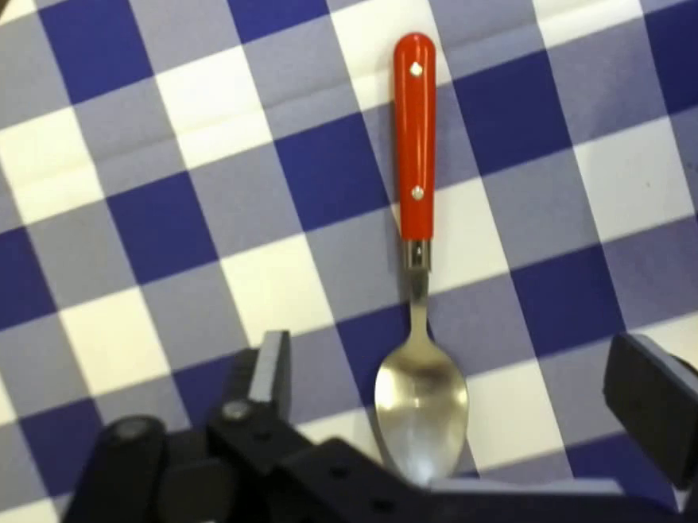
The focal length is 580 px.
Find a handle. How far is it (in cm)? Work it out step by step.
Position in the image: (416, 48)
Edges: (414, 32), (414, 240)
Size in pixels = 240 - 32 = 208 px
Real size ≈ 8.5 cm
Depth = focal length · real size / size in pixels = 580 · 8.5 / 208 = 23.7 cm
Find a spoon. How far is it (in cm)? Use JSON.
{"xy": [419, 380], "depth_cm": 26.2}
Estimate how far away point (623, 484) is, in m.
0.263
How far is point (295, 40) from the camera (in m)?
0.251
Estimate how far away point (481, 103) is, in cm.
24.8
